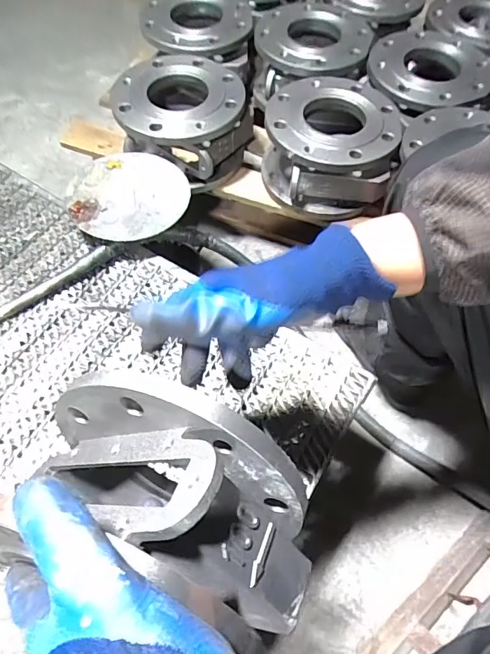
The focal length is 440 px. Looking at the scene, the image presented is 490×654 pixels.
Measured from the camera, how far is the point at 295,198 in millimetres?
725

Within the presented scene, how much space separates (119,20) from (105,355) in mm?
911

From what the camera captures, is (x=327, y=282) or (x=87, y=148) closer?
(x=327, y=282)

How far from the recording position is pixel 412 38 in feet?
2.695

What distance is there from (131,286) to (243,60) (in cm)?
50.5

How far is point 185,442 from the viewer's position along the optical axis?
0.279 meters

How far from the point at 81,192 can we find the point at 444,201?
19.33 inches

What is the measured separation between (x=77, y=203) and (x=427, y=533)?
674mm

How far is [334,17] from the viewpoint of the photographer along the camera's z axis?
847 millimetres

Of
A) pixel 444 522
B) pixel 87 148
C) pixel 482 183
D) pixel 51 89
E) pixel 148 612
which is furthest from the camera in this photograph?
pixel 51 89

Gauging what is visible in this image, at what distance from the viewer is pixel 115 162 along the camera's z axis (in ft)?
2.102

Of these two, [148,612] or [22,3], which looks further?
[22,3]

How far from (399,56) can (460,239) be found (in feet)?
2.278

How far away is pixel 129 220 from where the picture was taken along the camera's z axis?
0.586m

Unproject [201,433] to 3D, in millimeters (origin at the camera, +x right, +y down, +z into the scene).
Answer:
(-28, 70, 291)

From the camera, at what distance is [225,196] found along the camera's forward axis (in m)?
0.799

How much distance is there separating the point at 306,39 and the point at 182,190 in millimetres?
473

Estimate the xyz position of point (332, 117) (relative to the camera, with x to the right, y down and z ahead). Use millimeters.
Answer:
(155, -368, 777)

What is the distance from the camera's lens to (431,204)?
28.4 centimetres

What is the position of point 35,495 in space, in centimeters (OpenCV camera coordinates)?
(-10.2, 8.2, 21.5)

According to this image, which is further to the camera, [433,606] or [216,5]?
[216,5]

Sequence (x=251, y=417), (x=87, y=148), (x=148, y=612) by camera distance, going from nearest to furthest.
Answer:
1. (x=148, y=612)
2. (x=251, y=417)
3. (x=87, y=148)

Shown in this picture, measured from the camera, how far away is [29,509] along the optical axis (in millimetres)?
212
